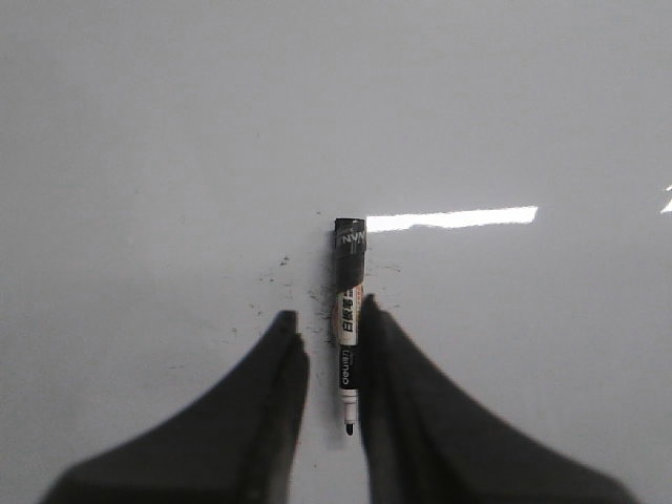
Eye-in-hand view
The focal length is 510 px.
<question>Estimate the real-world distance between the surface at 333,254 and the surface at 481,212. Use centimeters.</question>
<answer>10.9</answer>
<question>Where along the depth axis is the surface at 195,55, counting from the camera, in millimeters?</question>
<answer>358</answer>
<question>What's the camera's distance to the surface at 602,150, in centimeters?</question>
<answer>36.6</answer>
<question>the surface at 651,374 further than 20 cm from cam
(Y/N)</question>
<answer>Y</answer>
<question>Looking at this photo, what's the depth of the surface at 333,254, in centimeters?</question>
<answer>36.0</answer>
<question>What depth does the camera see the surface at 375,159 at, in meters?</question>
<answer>0.362</answer>
